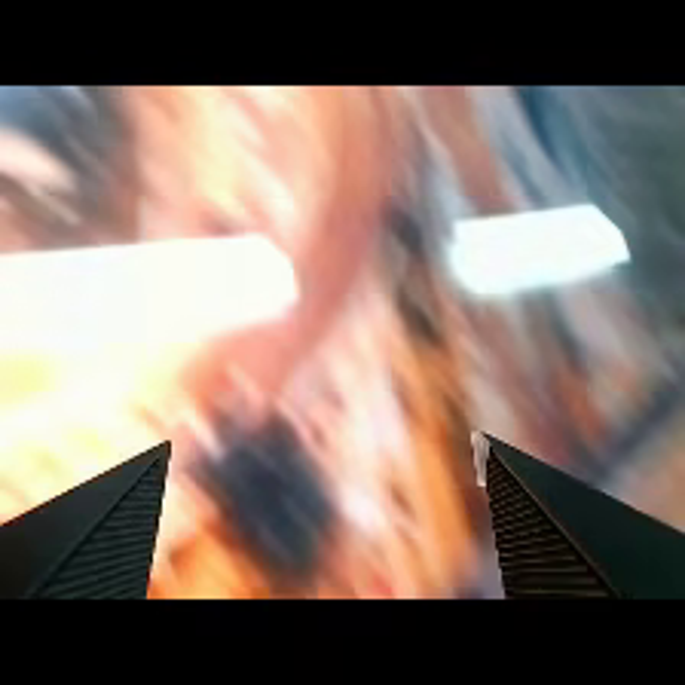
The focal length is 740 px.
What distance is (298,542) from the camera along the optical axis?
0.377 m

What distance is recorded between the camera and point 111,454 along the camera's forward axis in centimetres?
33.5

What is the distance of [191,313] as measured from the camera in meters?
0.364

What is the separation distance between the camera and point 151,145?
365 millimetres

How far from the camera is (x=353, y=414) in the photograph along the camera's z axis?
40.6 cm

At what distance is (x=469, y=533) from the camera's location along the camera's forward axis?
436 millimetres

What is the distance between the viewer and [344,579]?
387mm

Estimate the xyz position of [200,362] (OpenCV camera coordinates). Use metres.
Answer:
(-0.059, 0.004, 0.363)

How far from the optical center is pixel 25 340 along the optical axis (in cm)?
32.3

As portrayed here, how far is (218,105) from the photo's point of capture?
38.6 cm
